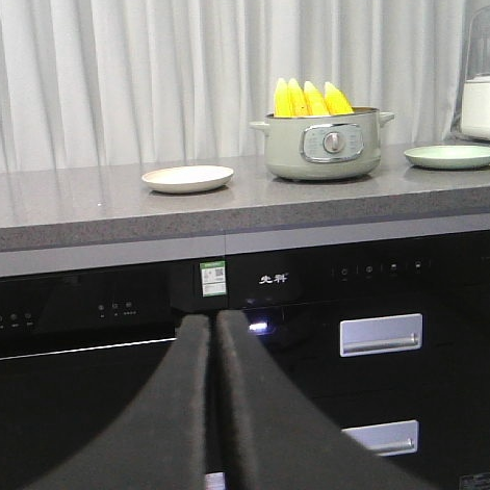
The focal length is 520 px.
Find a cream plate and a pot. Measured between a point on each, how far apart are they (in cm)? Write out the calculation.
Cream plate: at (447, 159), depth ~ 106.5 cm
Pot: at (311, 147), depth ~ 100.0 cm
Gap across the image ~ 28.9 cm
Depth gap = 106.5 - 100.0 = 6.5 cm
Straight-line distance = sqrt(gap across the image**2 + depth gap**2) = sqrt(28.9**2 + 6.5**2) = 29.6 cm
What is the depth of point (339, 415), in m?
1.04
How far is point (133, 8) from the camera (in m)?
1.41
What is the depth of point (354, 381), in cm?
102.4
